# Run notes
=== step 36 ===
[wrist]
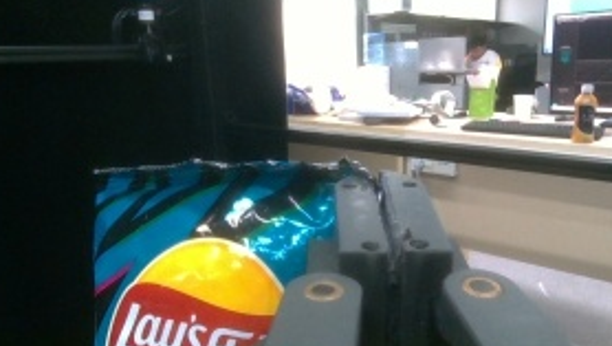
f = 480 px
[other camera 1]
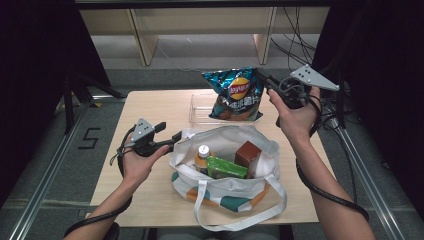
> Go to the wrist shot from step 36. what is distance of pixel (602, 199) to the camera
Approx. 4.2 ft
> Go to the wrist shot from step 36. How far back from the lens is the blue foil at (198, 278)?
Approx. 0.4 ft
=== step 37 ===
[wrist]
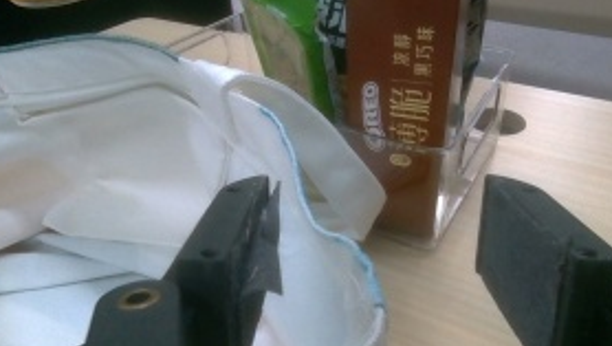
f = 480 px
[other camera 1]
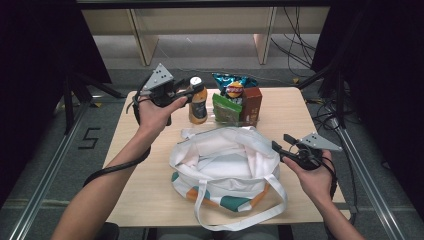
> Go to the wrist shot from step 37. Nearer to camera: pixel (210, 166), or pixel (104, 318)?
Pixel (104, 318)
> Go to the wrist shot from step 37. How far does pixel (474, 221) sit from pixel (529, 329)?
Approx. 0.8 ft
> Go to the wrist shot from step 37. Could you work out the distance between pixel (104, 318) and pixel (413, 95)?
Approx. 0.7 ft
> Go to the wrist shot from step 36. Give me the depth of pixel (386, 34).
Approx. 11.6 ft
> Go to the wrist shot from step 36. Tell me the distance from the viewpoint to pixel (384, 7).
Approx. 11.2 ft
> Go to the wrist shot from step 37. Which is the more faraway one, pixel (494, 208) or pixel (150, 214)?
Pixel (150, 214)
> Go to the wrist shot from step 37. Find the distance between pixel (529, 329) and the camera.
Approx. 0.3 ft
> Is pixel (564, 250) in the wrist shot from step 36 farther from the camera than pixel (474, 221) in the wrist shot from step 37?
Yes
